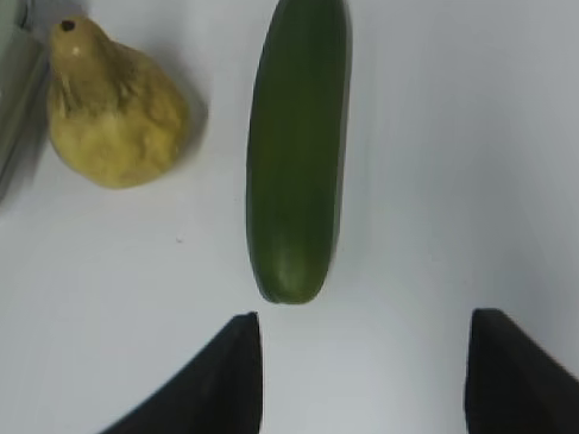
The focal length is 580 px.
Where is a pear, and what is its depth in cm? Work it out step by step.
Pixel: (114, 109)
Edge pixels: (70, 166), (141, 51)
Size in the image = √((141 − 70)² + (166 − 51)²) = 135 px
Physical size ≈ 6.7 cm
Depth = focal length × physical size / size in the image = 580 × 6.7 / 135 = 28.8 cm
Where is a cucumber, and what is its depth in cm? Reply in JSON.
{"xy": [296, 139], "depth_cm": 29.1}
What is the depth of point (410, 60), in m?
0.337
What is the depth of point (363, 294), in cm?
31.4
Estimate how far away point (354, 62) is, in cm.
33.9
